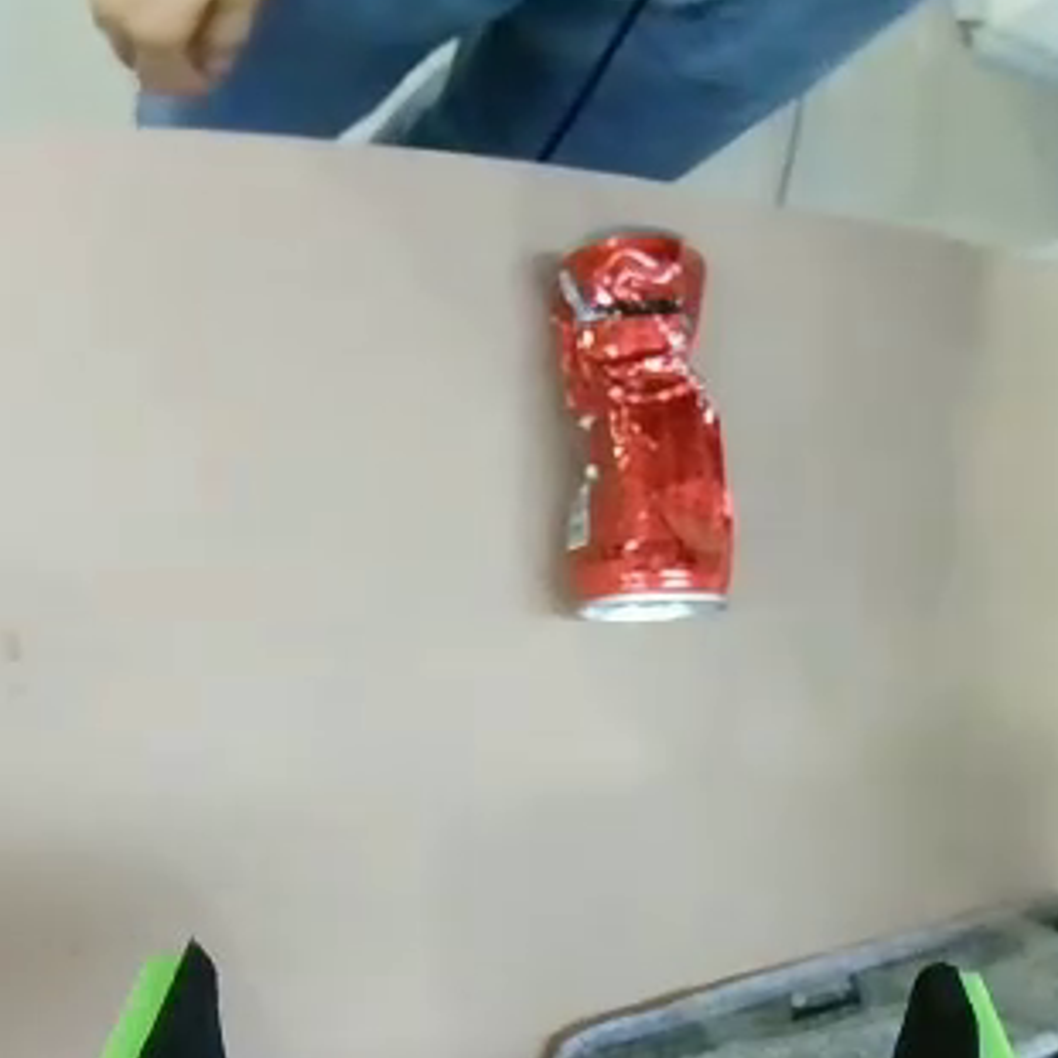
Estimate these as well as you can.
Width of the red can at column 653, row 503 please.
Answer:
4.4 centimetres
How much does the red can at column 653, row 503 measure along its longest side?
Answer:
12.9 centimetres
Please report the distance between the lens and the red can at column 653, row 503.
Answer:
38.6 centimetres
